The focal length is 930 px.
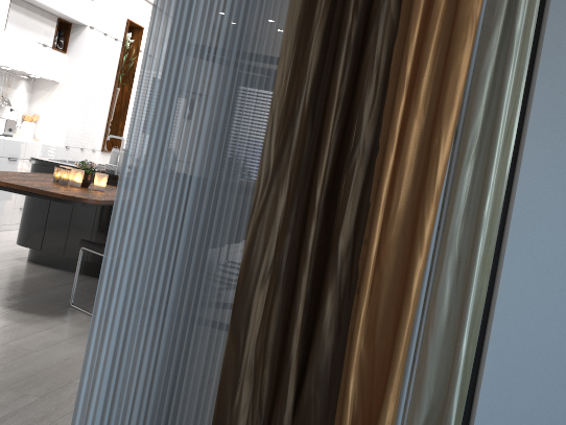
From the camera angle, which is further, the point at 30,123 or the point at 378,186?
the point at 30,123

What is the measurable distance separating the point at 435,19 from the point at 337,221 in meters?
0.76

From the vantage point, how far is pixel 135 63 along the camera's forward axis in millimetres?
12379

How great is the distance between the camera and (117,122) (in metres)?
12.4

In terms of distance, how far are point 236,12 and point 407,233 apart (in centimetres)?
99

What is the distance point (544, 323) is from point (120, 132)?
388 inches

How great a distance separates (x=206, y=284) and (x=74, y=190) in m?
3.05

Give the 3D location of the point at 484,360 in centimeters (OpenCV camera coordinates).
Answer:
(68, 50, 328)

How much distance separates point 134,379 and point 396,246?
105 cm

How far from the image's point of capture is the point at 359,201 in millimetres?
3171

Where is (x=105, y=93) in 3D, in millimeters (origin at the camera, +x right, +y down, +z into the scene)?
(-2246, -1504, 11563)

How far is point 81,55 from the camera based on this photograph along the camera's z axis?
10568 mm

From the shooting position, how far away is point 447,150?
122 inches

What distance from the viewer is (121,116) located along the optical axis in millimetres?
12421

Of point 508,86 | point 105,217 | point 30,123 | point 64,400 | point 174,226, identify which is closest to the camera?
point 508,86

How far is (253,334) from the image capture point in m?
3.12

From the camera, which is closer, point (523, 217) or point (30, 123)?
point (523, 217)

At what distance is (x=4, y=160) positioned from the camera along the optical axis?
362 inches

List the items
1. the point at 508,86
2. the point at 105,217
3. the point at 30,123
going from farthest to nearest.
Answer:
the point at 30,123
the point at 105,217
the point at 508,86

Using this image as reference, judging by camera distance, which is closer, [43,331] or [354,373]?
[354,373]

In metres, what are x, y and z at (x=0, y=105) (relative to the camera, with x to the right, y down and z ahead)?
(-3.11, -1.16, 9.96)

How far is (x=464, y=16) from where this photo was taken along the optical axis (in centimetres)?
309

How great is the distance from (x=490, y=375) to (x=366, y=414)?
1.43ft
